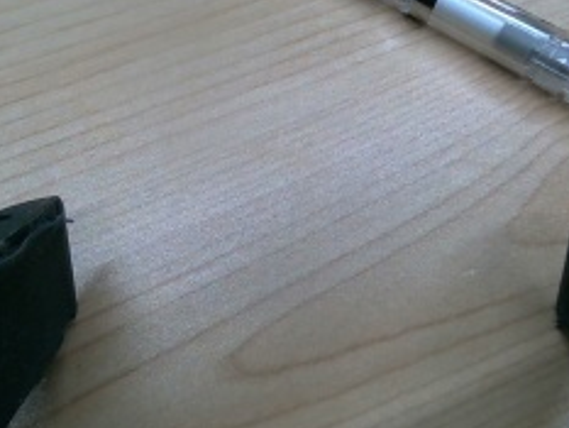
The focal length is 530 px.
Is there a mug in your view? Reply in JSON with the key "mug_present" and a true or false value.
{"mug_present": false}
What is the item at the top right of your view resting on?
a wooden surface
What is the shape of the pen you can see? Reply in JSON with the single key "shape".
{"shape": "long thin cylinder"}
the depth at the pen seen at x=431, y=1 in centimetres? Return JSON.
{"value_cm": 12.2}
